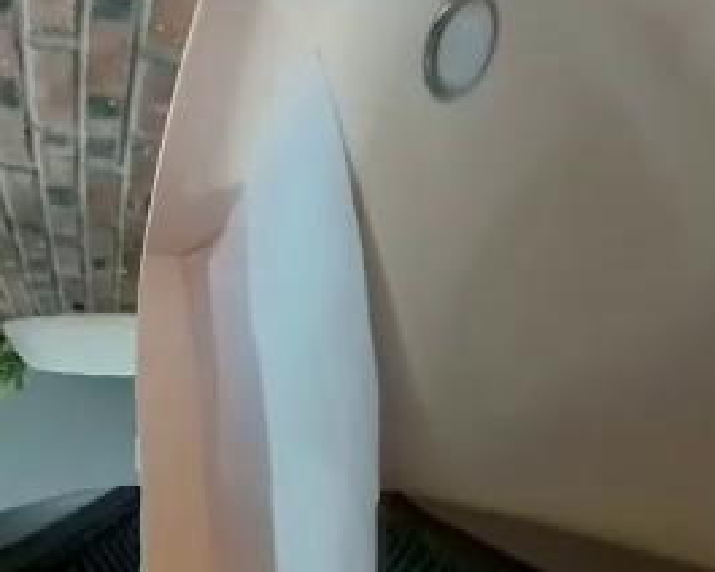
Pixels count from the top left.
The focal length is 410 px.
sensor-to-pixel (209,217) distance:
24 cm
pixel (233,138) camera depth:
20 cm
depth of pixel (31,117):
36 cm
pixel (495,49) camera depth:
10 cm
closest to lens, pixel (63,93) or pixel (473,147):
Pixel (473,147)
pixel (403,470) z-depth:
13 cm
